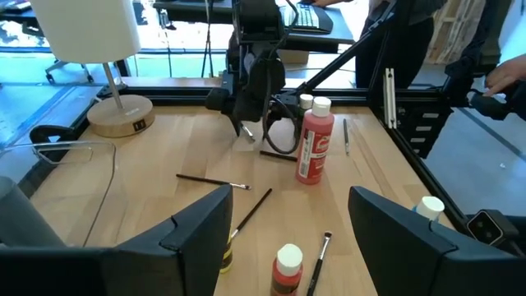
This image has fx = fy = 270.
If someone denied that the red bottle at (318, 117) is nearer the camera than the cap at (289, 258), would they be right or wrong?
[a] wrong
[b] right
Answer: [b]
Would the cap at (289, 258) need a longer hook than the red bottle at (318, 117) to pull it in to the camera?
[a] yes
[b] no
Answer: [b]
